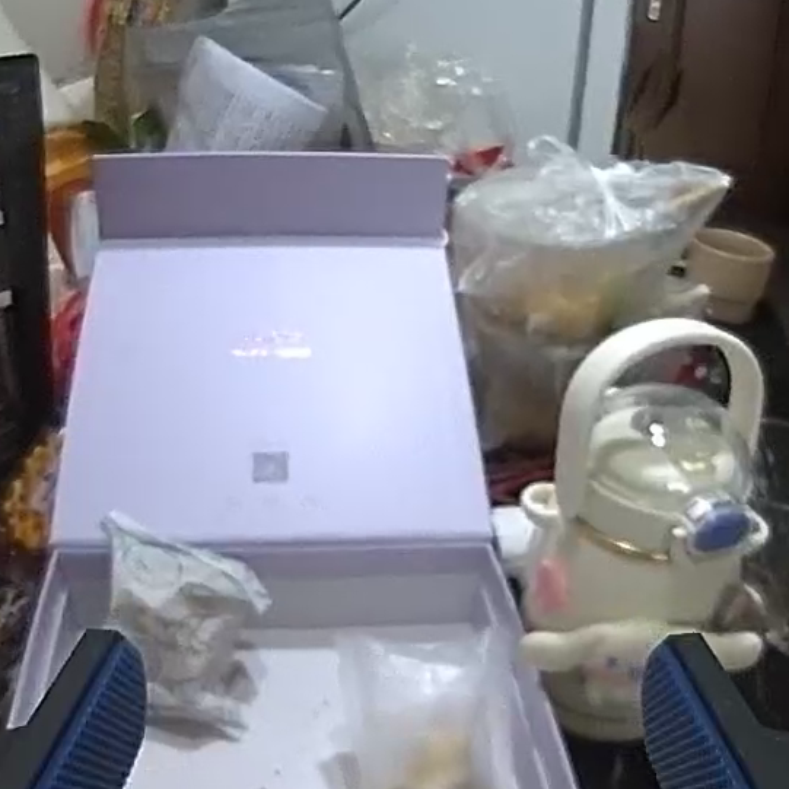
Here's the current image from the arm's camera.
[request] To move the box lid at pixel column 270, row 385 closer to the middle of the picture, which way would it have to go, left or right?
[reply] right
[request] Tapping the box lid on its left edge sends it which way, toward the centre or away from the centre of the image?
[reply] toward the centre
